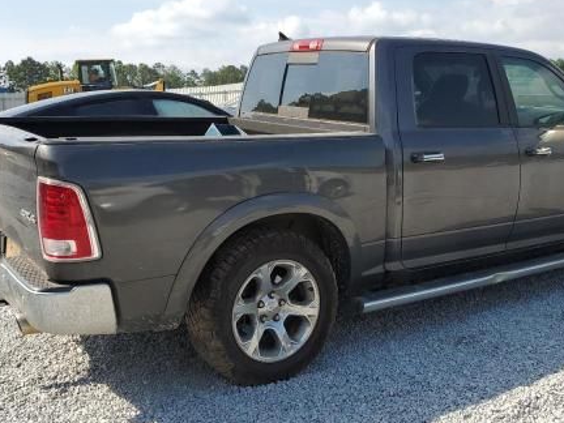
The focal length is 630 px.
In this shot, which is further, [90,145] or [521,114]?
[521,114]

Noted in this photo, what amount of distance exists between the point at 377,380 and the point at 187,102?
5474mm

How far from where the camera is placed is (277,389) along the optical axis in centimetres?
340

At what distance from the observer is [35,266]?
10.4ft

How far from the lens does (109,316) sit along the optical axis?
3.02m

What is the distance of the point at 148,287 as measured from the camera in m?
3.08

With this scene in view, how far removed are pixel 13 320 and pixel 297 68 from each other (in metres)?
2.63

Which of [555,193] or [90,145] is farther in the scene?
[555,193]

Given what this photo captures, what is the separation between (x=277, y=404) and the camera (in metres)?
3.25

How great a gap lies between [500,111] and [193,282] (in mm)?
2446

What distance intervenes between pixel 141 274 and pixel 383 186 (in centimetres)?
147

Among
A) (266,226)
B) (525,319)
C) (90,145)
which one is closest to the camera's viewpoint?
(90,145)

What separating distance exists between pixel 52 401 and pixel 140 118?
2.57m

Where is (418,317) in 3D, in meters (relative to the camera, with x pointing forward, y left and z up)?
(4.37, -0.95, -0.74)

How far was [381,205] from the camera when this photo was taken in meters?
3.69

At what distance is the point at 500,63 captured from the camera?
4354 millimetres

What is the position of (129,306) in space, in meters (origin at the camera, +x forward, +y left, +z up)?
(3.07, 0.72, -0.45)

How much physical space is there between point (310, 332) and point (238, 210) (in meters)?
0.84

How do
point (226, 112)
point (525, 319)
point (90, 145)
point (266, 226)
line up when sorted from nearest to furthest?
point (90, 145) → point (266, 226) → point (525, 319) → point (226, 112)

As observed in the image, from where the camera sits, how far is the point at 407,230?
12.6ft

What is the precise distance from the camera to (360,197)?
3.61m

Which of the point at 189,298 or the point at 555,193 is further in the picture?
the point at 555,193

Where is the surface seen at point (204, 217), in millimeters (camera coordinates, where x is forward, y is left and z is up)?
(3134, 379, -29)
